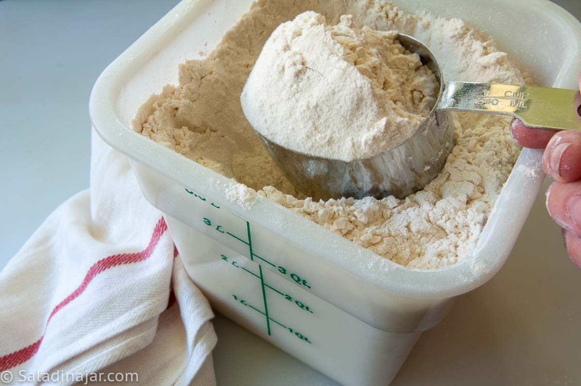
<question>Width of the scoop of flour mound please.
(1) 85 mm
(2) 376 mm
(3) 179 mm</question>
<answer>(1) 85 mm</answer>
